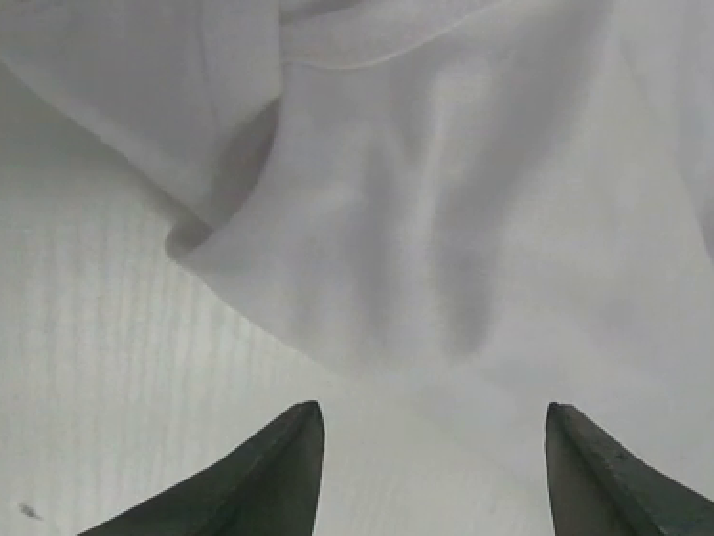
Relative to the camera, the spot at pixel 588,355 sits at a depth of ten inches.
A straight line from the spot at pixel 224,64 to the spot at pixel 569,450 would be five inches long.
The spot at pixel 291,487 sits five inches from the camera.
As far as I can tell, the spot at pixel 224,64 is seven inches from the camera.
The camera is separated from the spot at pixel 569,450 by five inches.
Measured from the camera, the spot at pixel 678,506 is three inches away.
The camera is separated from the spot at pixel 136,196 by seven inches.
